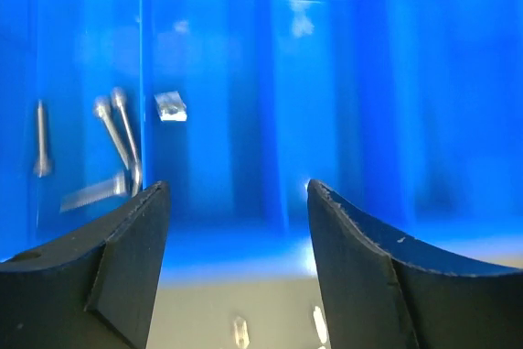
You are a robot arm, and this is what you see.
[INFO] the screw at column 117, row 96 left-right offset relative to the gripper: left 85 millimeters
[INFO] the screw at column 117, row 96 depth along approach from the fingertips: 105 millimeters
[INFO] the blue tray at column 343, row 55 side-to-side offset relative to the gripper: right 83 millimeters
[INFO] fingers to the blue tray forward along the gripper's pointing direction: 155 millimeters
